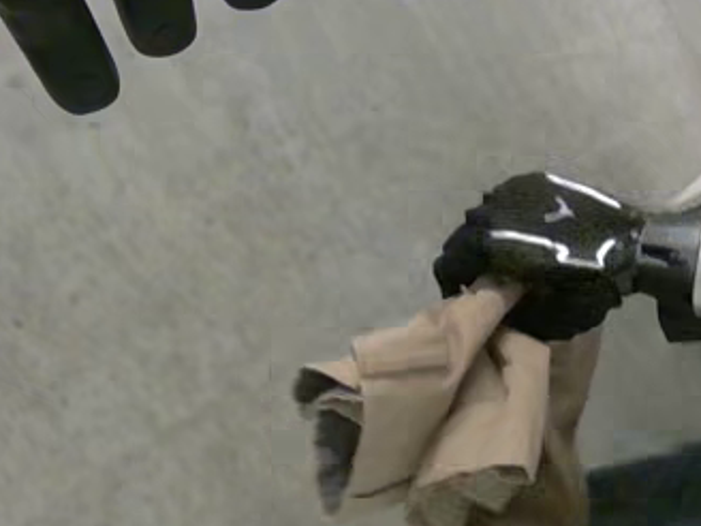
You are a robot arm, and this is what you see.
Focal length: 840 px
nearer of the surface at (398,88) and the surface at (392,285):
the surface at (392,285)
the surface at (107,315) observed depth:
0.77 metres
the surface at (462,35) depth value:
1.39 metres
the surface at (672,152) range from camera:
1.82 metres
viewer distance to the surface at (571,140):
1.51 metres
